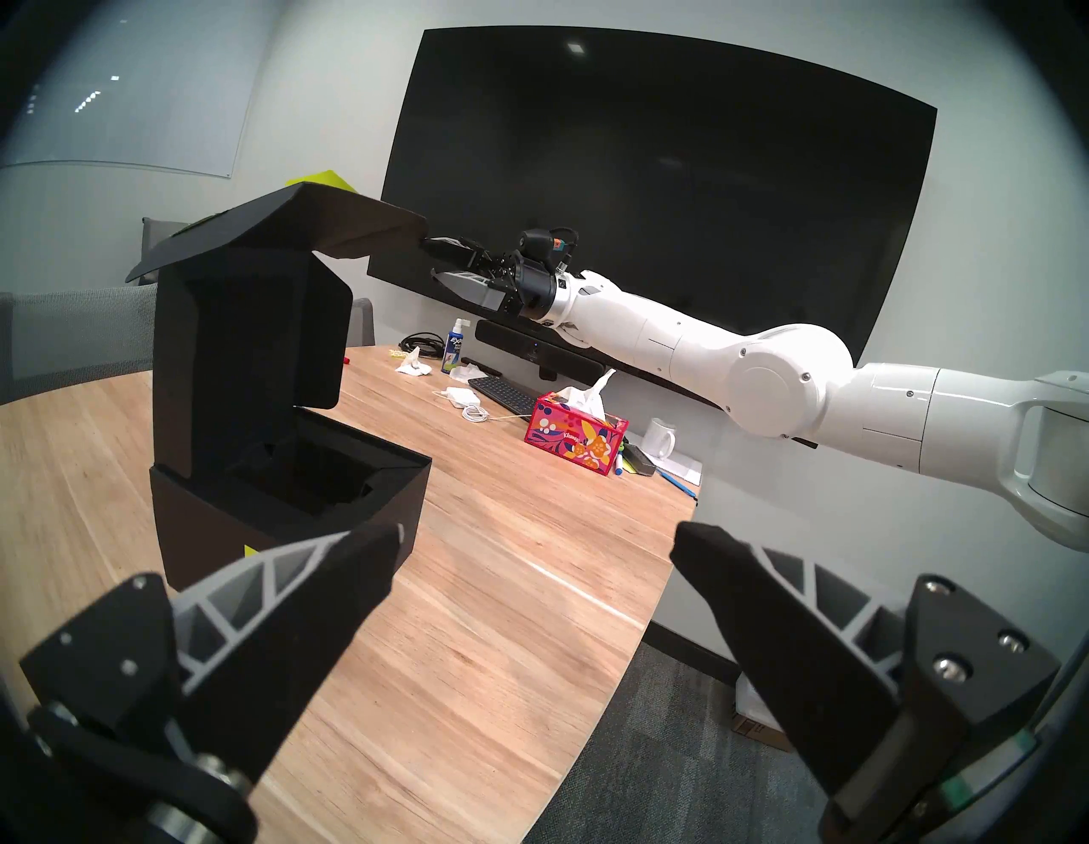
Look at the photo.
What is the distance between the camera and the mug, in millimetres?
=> 1200
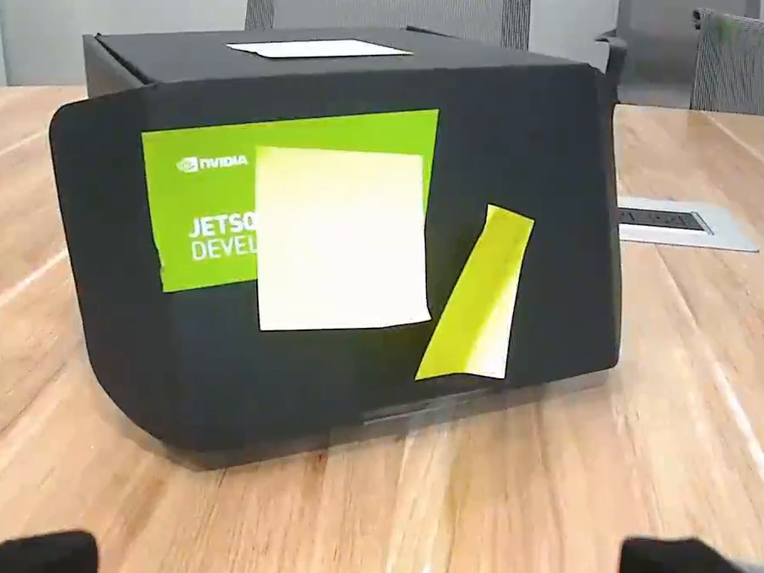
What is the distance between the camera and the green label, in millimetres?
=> 325
